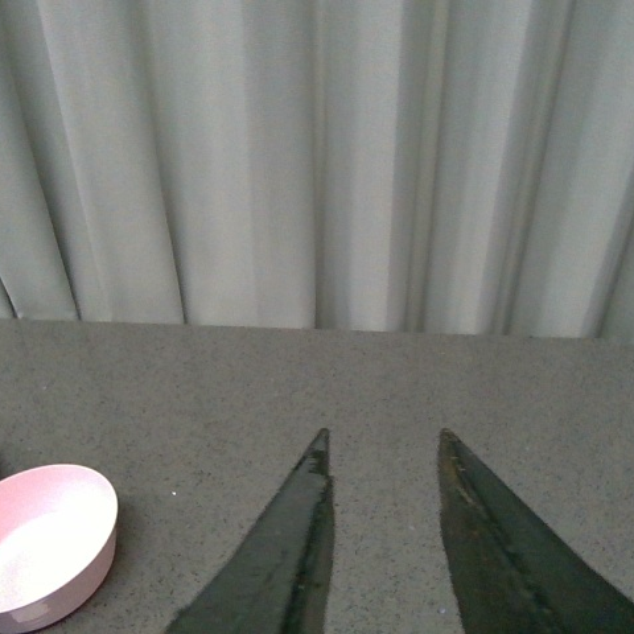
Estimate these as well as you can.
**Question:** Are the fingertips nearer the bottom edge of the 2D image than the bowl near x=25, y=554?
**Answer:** no

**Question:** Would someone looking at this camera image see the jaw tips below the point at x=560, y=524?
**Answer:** no

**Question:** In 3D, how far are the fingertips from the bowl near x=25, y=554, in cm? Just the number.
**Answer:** 40.9

